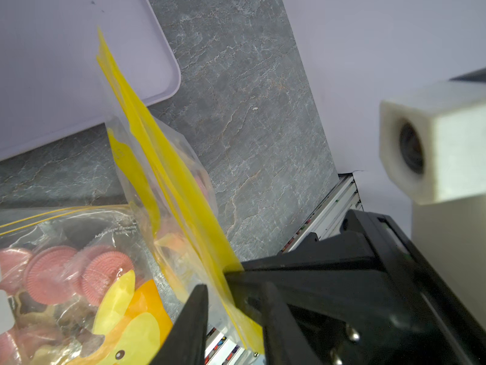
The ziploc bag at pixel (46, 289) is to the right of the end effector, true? Nope
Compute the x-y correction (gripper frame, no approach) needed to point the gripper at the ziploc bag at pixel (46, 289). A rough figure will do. Left by 0.15 meters, then down by 0.07 meters
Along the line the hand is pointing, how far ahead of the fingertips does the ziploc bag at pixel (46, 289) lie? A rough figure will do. About 0.05 meters
